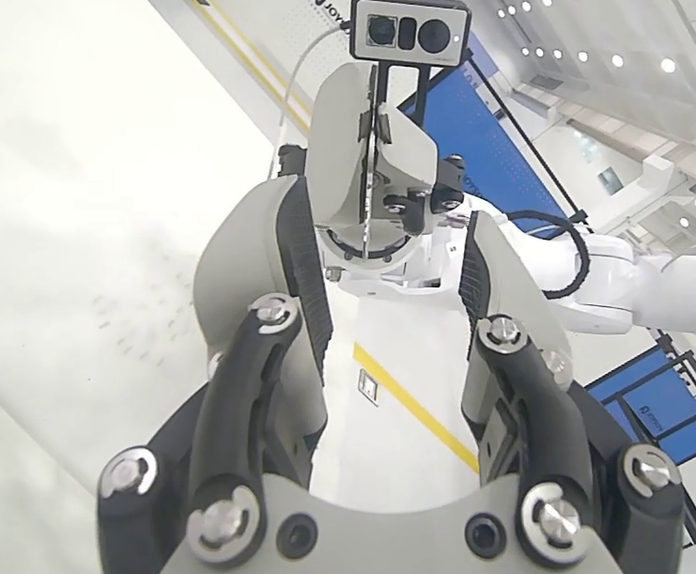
Input: From the camera, how far is pixel [549, 96]?
A. 2267 centimetres
B. 1203 centimetres
C. 639 centimetres
Output: C. 639 centimetres
Input: I want the one farther from the camera, pixel [207, 140] or pixel [619, 149].
A. pixel [207, 140]
B. pixel [619, 149]
Output: B. pixel [619, 149]
Input: Is pixel [551, 27] farther from the camera than pixel [152, 370], or is it the other way around?
A. pixel [152, 370]
B. pixel [551, 27]
Output: B. pixel [551, 27]
